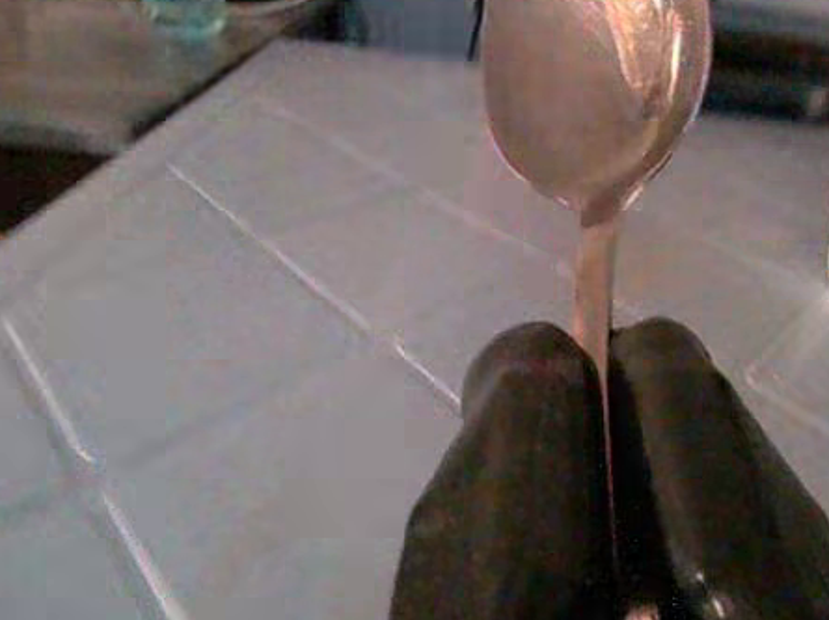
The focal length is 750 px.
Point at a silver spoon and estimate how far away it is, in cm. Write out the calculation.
Position in the image: (597, 32)
Edges: (492, 133), (680, 133)
Apparent size = 680 - 492 = 188 px
Real size: about 3.1 cm
Depth = focal length * real size / apparent size = 750 * 3.1 / 188 = 12.4 cm
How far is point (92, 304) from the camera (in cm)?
27.0
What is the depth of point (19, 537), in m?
0.176
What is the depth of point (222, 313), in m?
0.276
